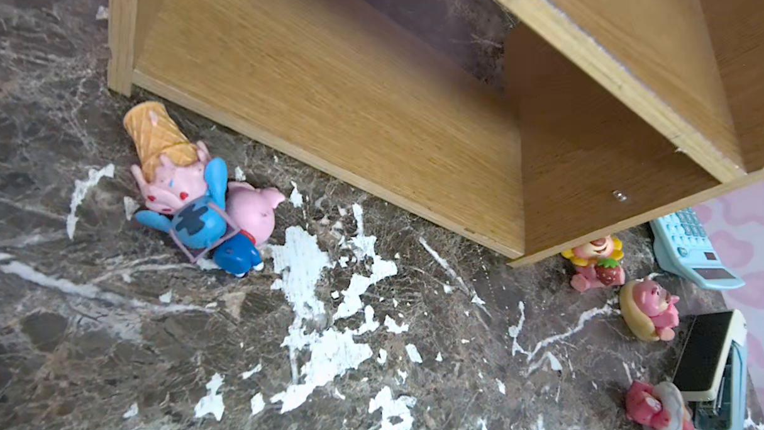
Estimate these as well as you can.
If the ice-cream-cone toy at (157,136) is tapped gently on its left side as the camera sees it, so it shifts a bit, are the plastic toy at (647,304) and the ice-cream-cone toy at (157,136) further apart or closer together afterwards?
Closer together
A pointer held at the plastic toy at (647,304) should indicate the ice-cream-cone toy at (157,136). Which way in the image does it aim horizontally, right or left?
Left
